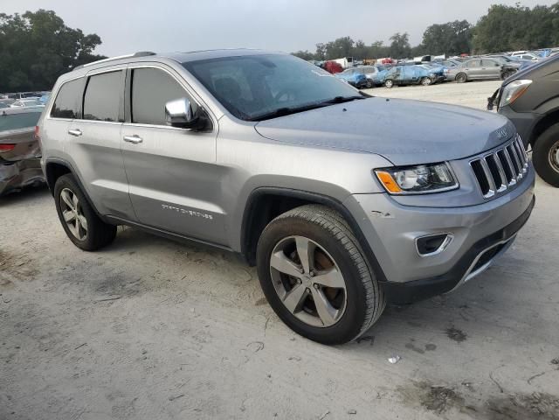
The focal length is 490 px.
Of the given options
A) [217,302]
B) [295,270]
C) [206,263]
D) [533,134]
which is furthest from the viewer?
[533,134]

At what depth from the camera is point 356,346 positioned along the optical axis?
301 cm

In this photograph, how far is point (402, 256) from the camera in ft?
8.23

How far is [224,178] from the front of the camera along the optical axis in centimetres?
320

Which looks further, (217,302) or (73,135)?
(73,135)

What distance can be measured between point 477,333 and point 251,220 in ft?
5.10

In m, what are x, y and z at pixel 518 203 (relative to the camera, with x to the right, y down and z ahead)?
(1.37, -0.04, 2.83)

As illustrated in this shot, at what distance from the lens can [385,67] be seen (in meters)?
33.8

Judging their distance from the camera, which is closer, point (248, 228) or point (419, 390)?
point (419, 390)

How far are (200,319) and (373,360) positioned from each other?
1283mm

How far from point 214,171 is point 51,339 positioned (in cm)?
165

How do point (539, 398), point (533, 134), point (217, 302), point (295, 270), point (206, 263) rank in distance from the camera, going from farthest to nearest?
point (533, 134), point (206, 263), point (217, 302), point (295, 270), point (539, 398)

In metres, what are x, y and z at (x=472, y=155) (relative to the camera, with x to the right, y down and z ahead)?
(1.04, -0.29, 2.64)

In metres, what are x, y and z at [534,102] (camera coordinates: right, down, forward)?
(2.89, -1.21, 5.57)

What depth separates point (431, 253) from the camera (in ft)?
8.24

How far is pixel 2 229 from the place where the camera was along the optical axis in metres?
6.30

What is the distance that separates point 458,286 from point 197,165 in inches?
71.3

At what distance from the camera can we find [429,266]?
2.53 metres

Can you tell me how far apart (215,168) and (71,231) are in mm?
2626

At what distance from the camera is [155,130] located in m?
3.64

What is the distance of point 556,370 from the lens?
261 centimetres

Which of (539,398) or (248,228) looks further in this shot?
(248,228)

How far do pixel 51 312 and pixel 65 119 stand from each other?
74.7 inches
